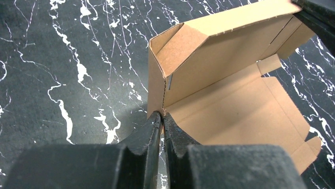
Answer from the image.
1. how far do the fingers have to go forward to get to the paper box located at (221, 106)
No need to be exact.
2 inches along the approach axis.
2. Should you shift left or right to be lined up with the paper box located at (221, 106)?
That's right.
